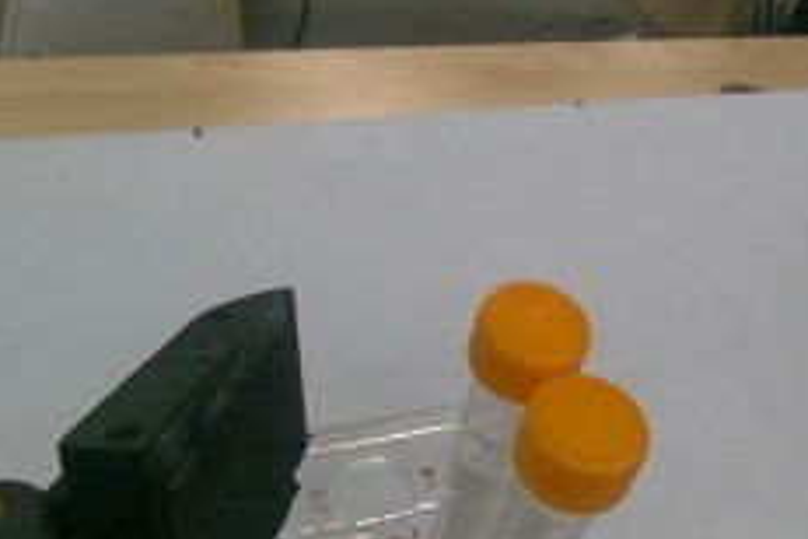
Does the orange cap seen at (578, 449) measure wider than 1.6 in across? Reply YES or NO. NO
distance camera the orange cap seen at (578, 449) 117 mm
